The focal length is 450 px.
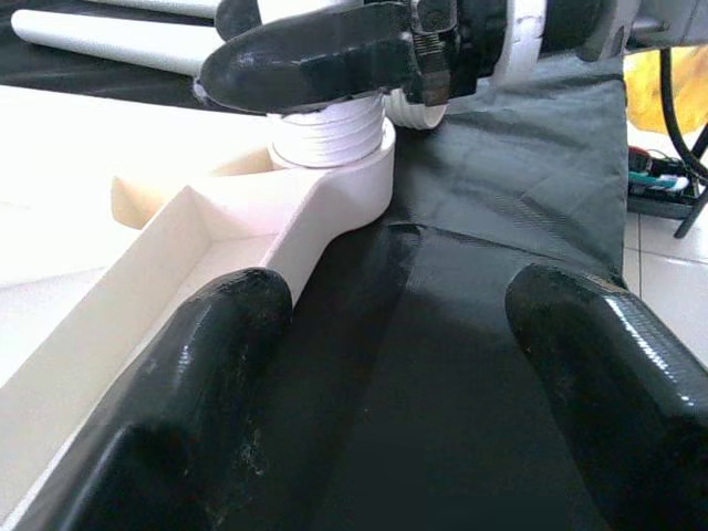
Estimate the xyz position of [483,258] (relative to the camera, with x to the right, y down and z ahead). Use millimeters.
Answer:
(58, -3, 204)

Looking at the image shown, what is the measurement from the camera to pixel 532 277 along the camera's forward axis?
96 mm

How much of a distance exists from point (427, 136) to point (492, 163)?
0.152 feet

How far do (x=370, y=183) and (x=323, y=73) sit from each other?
66 millimetres

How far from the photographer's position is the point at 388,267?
0.676 feet

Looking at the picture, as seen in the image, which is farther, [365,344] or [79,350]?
[365,344]

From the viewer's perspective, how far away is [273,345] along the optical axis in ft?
0.29

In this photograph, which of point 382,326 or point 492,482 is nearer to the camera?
point 492,482

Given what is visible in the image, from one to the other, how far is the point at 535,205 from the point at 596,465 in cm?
17.7

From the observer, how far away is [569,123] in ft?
0.88

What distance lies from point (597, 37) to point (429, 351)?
12.4 centimetres

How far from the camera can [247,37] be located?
14.2cm

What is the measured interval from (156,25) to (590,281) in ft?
1.28

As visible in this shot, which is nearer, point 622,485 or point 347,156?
point 622,485

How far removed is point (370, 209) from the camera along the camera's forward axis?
0.21m

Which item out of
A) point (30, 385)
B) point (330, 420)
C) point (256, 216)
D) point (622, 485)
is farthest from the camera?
point (256, 216)

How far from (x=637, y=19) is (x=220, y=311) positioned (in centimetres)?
16.6

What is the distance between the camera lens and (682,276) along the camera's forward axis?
33.89 inches

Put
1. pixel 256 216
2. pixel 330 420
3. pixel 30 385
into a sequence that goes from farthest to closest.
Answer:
pixel 256 216 → pixel 330 420 → pixel 30 385

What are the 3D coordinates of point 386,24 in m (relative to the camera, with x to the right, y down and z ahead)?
(0.009, -0.074, 0.136)

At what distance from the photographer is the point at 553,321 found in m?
0.08

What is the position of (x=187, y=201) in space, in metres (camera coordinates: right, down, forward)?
(-0.075, -0.028, 0.195)

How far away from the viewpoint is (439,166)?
0.835 ft
